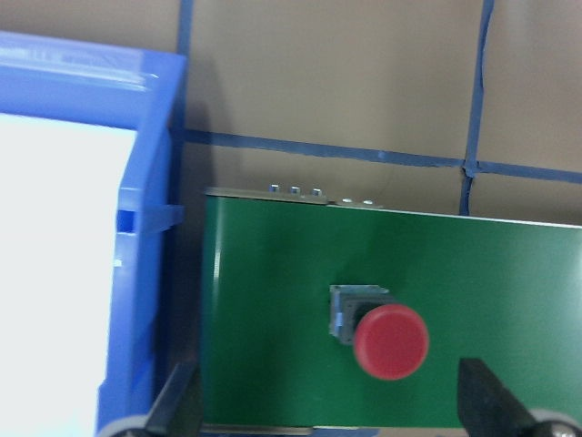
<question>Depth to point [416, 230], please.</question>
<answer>0.28 metres</answer>
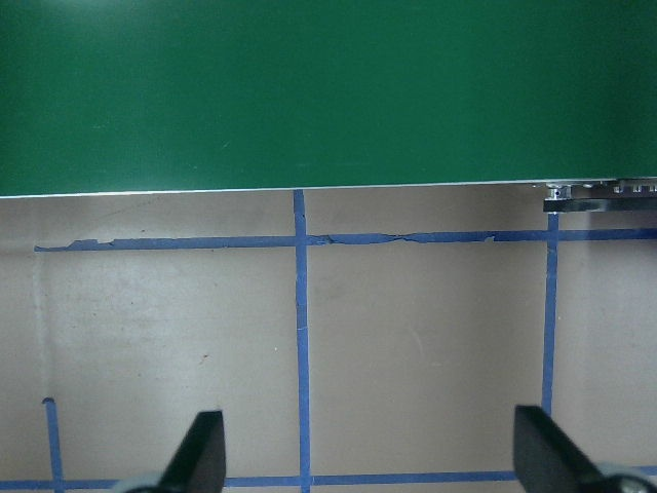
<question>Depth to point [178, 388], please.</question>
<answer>0.46 metres</answer>
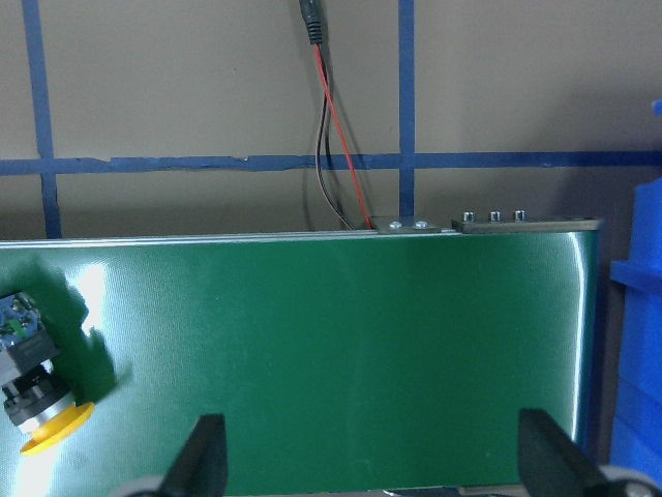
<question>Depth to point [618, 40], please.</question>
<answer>0.31 metres</answer>
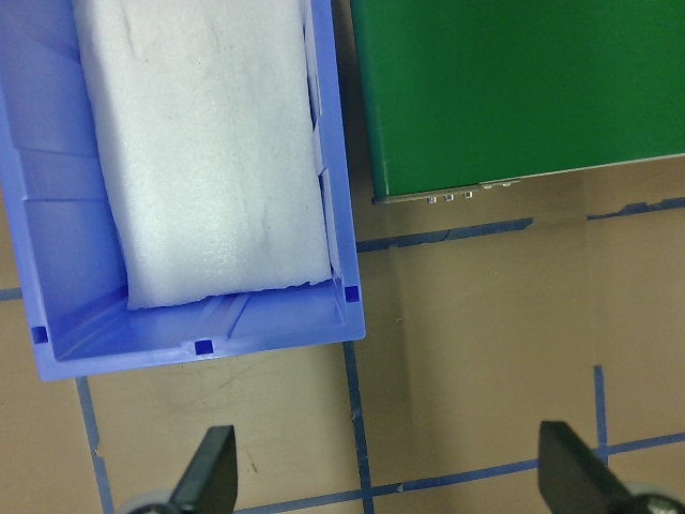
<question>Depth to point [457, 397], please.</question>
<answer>0.47 metres</answer>
